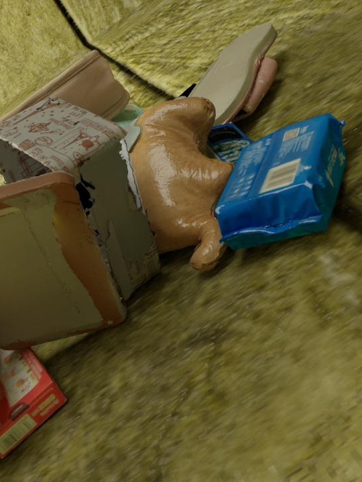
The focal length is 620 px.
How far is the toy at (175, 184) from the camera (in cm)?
63.4
